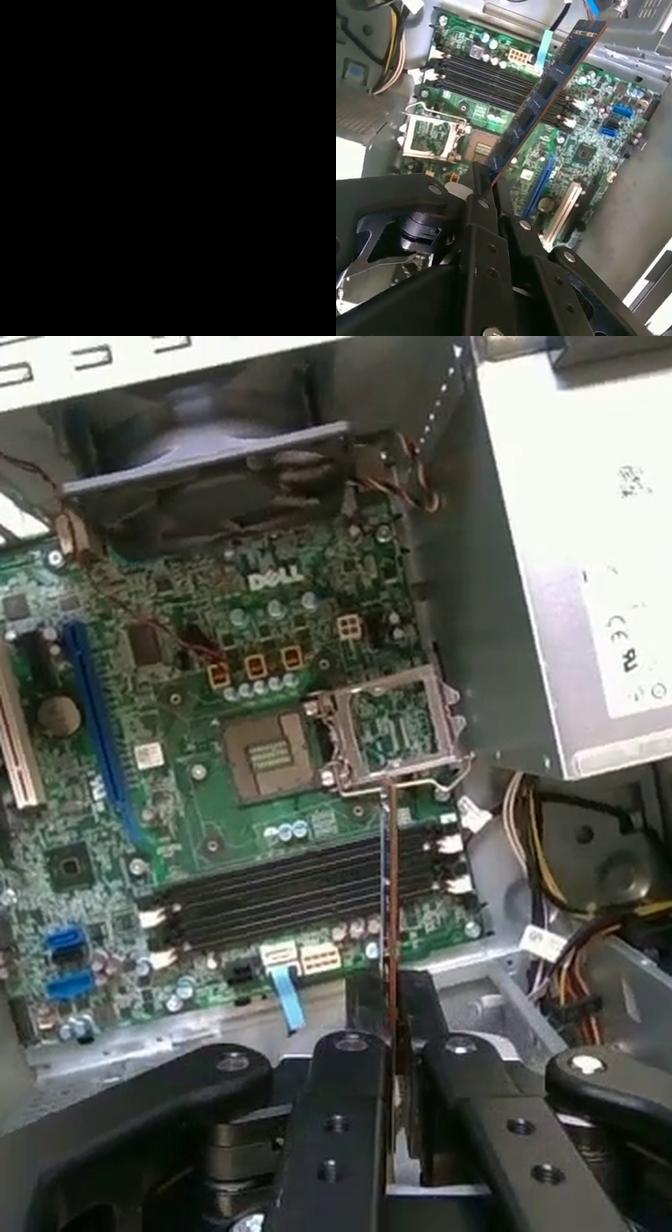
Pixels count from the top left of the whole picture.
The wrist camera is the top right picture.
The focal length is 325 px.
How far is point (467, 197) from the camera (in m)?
0.13
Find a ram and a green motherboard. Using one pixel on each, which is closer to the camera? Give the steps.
Ram: at (543, 92), depth ≈ 14.3 cm
Green motherboard: at (598, 121), depth ≈ 34.9 cm
Depths: 14.3 < 34.9
Answer: ram
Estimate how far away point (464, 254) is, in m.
0.09
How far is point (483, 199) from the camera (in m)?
0.13
